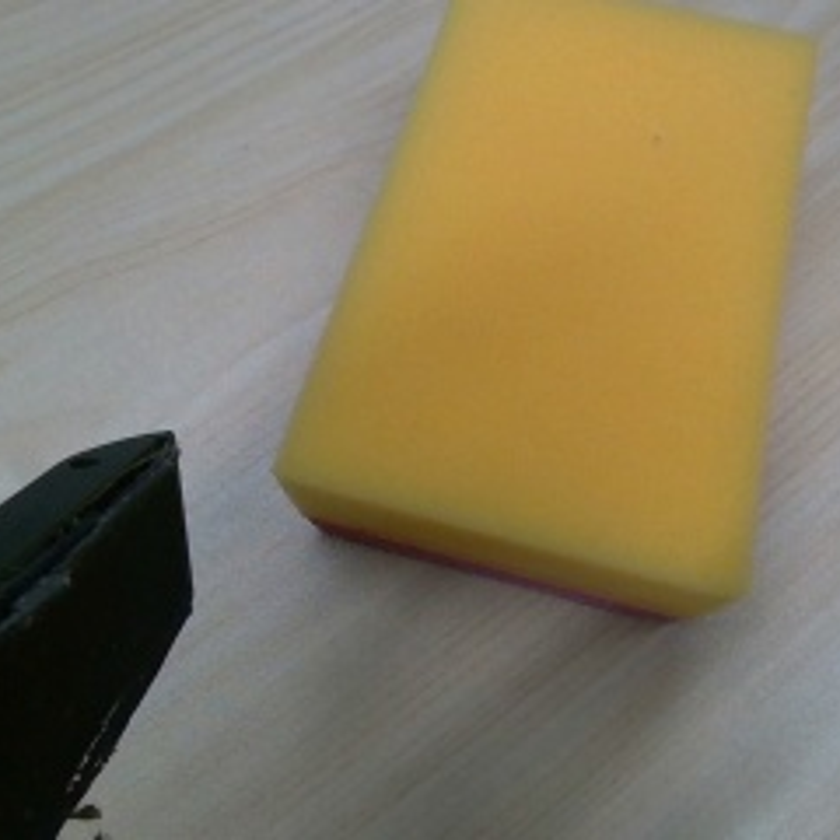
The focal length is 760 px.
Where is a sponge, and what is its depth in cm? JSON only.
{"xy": [558, 299], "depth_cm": 12.1}
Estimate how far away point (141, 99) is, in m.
0.18
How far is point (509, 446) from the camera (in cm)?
11.2
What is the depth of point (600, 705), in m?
0.13
